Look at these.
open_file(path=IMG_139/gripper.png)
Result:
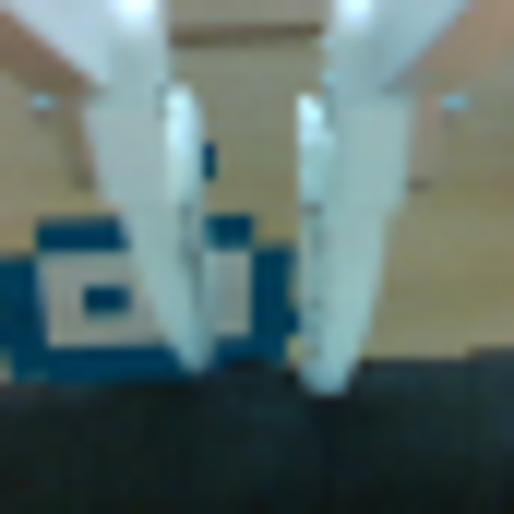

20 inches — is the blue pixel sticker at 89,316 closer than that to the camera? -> Yes
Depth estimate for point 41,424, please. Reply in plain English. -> Approximately 6.8 inches.
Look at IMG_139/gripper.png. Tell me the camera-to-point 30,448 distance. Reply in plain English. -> Point 30,448 sits about 6.7 inches away.
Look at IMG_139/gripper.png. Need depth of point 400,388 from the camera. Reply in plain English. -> Estimated at 6.9 inches.
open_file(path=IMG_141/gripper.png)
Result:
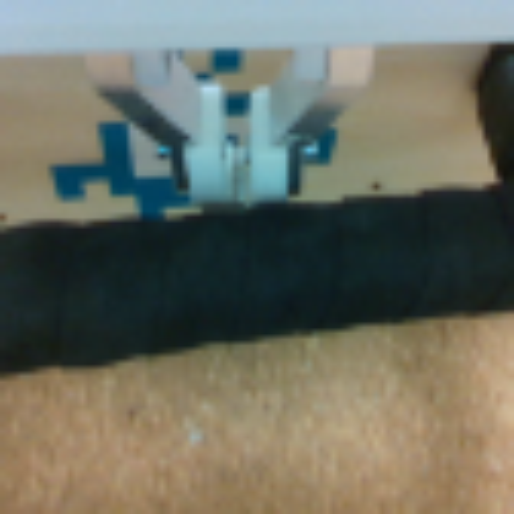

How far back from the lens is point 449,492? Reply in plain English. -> 10.7 inches from the camera.
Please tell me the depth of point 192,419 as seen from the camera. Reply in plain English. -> 10.8 inches from the camera.
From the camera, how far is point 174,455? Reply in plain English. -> Approximately 10.6 inches.
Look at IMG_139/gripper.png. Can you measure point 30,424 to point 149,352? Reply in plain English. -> ~3.6 inches
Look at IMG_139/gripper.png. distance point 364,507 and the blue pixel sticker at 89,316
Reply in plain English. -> Best guess: 3.9 inches.
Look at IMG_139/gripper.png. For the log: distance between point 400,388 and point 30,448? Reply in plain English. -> approx 2.0 inches
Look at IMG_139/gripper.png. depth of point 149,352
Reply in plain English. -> It's about 10.3 inches away.
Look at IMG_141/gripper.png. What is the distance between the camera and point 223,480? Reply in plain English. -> Depth: 10.5 inches.
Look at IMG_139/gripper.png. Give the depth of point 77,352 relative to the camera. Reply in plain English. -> Roughly 10.2 inches.
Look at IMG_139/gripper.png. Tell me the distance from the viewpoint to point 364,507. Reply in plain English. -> About 6.8 inches.
